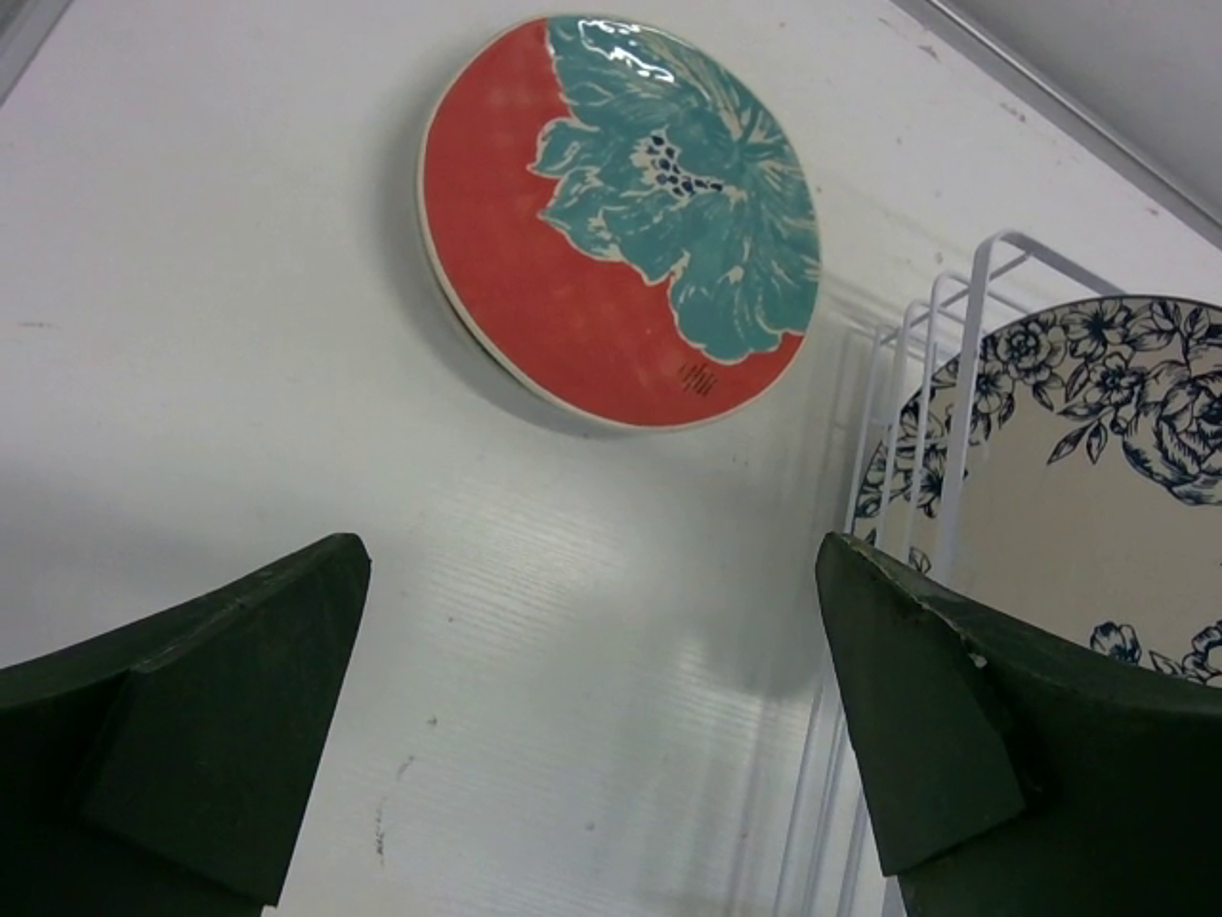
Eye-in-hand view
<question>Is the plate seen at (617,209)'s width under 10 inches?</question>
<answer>yes</answer>
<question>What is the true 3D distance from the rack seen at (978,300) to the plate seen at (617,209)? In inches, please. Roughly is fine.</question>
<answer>7 inches</answer>
